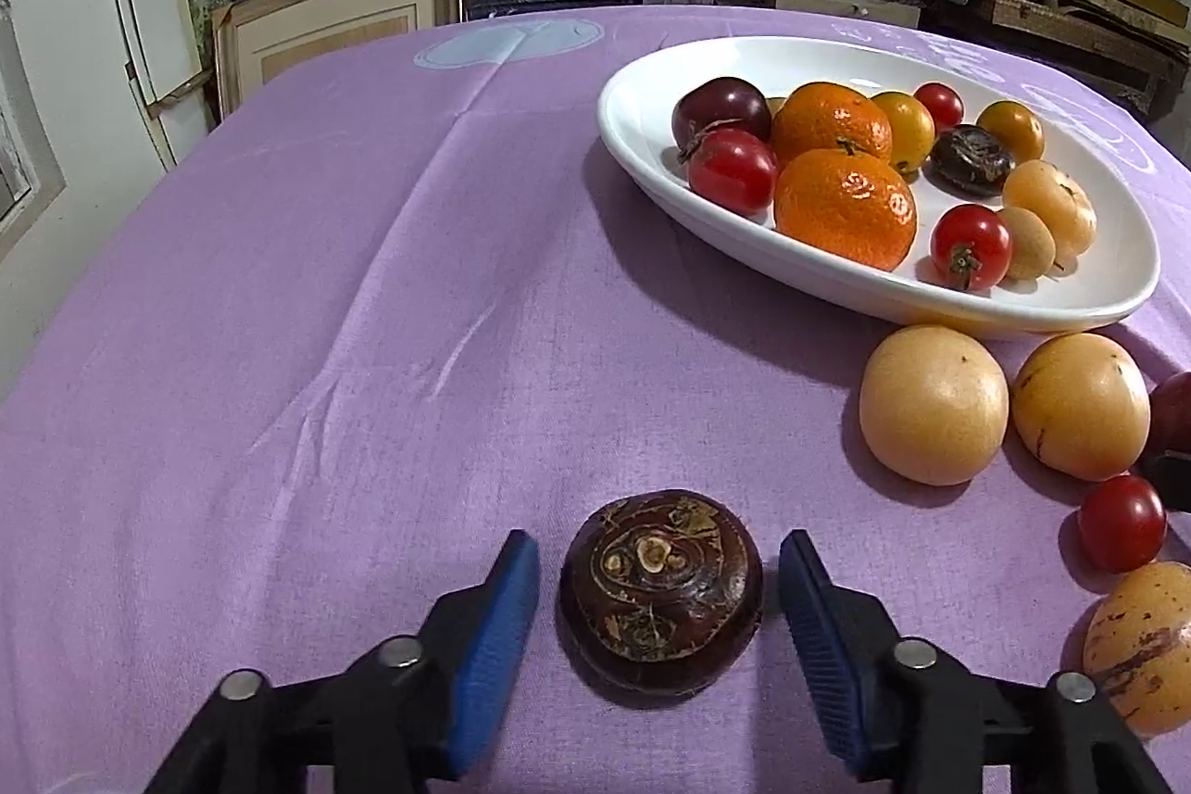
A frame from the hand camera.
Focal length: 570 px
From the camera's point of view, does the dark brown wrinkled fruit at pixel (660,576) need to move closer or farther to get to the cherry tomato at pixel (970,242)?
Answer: Farther.
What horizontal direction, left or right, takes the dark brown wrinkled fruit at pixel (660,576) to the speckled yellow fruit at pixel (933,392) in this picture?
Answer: Right.
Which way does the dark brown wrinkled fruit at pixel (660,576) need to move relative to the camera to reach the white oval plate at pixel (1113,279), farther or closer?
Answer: Farther.
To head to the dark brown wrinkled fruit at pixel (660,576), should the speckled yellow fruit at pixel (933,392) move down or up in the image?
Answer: Down.
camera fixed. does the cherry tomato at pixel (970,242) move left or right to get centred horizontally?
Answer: Left.
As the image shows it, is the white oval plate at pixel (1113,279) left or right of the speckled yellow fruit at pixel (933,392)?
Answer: Right.
